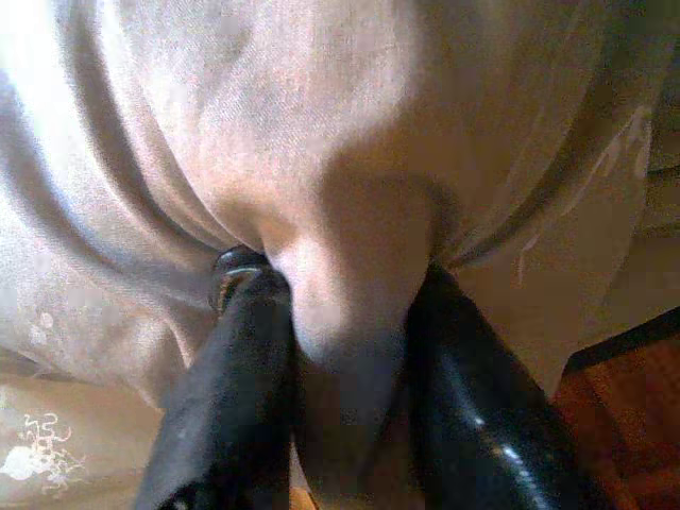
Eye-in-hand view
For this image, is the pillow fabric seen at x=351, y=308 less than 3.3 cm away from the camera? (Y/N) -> N
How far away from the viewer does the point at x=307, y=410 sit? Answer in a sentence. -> The camera sees the point at x=307, y=410 at a depth of 7.2 cm.
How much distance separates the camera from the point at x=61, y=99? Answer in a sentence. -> Looking through the camera, the point at x=61, y=99 is about 8.6 cm away.
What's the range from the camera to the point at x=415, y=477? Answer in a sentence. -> Looking through the camera, the point at x=415, y=477 is about 7.4 cm away.
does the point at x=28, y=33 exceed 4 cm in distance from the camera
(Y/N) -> Y
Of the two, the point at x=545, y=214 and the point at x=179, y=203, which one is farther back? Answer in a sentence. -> Between the point at x=545, y=214 and the point at x=179, y=203, the greater distance from the camera belongs to the point at x=545, y=214.
